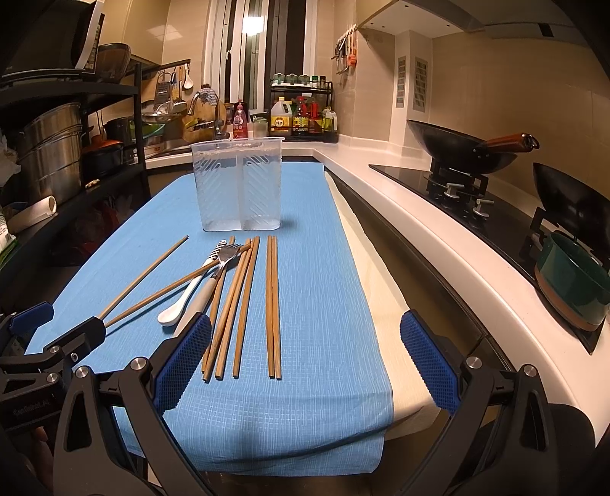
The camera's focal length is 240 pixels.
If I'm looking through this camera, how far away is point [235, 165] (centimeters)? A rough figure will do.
That's 34 centimeters.
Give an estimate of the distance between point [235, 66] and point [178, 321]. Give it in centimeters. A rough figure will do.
About 172 centimeters, straight-line.
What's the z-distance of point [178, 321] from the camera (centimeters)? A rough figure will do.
The camera is 21 centimeters from point [178, 321].
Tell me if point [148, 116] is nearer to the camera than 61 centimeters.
nope
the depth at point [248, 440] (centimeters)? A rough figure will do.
Roughly 12 centimeters from the viewpoint.
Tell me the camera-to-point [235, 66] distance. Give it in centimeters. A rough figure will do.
Looks like 121 centimeters.
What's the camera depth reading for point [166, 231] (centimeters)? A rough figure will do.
38 centimeters.
